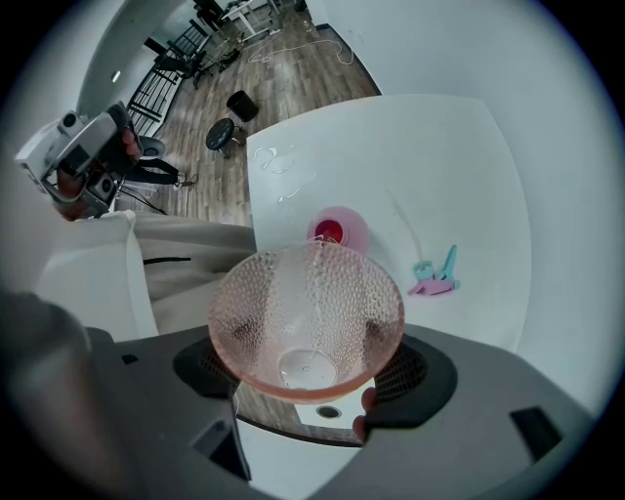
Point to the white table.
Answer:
(439, 165)

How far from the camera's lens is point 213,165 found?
4.514 ft

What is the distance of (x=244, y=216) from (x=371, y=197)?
49.10 inches

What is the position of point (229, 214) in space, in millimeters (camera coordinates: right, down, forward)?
(-770, -323, 1317)

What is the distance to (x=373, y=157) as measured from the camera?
0.236 m

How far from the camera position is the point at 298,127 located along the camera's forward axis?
0.898ft

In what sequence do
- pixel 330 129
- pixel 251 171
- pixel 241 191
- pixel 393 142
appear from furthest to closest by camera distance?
pixel 241 191
pixel 251 171
pixel 330 129
pixel 393 142

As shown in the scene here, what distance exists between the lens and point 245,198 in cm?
125.6

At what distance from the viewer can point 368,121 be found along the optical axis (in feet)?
0.765

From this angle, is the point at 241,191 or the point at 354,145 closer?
the point at 354,145

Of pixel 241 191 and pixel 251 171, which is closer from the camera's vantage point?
pixel 251 171

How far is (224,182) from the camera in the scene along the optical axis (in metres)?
1.329

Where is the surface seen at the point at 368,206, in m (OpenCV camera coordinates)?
(0.104, -0.072, 0.243)

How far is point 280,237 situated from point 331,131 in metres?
0.242

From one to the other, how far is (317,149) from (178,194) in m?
2.307

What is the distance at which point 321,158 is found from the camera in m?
0.263

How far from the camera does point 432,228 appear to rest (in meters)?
0.212

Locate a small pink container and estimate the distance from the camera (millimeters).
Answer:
[338,231], 111 millimeters

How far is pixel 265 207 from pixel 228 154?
1559 mm

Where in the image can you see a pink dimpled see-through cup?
(308, 303)
